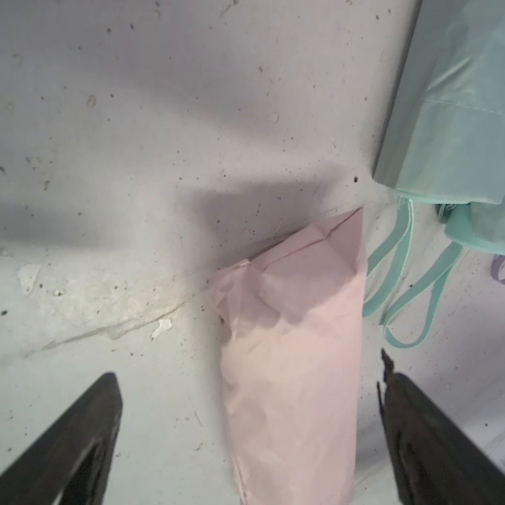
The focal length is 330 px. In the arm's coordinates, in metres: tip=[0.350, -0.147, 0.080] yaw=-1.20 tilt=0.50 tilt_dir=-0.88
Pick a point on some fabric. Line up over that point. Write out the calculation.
Fabric: pixel (287, 298)
Spot straight below the gripper: (226, 338)
Gap right in the picture ≈ 0.023 m
Gap up in the picture ≈ 0.009 m
Picture right, in the arm's axes = (cos(yaw), sin(yaw)) = (cos(-1.20), sin(-1.20)) = (0.362, -0.932)
Picture up, in the arm's axes = (-sin(yaw), cos(yaw)) = (0.932, 0.362)
Move = gap right × picture right + gap up × picture up = 0.023 × (0.362, -0.932) + 0.009 × (0.932, 0.362) = (0.017, -0.018) m
New position = tip + move = (0.350, -0.147) + (0.017, -0.018) = (0.367, -0.165) m
Length of the move = √(0.017² + (-0.018)²) = 0.025 m
Lined up already (within 0.02 m)? 0.025 ≥ 0.02, so no
